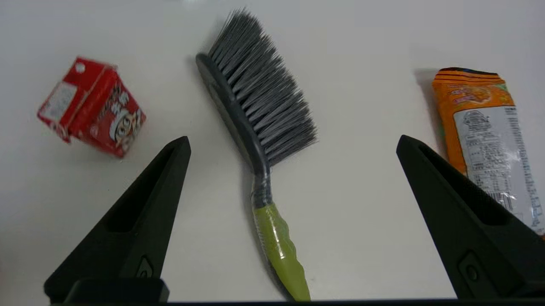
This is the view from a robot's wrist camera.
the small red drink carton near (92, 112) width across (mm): 52
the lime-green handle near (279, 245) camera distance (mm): 248
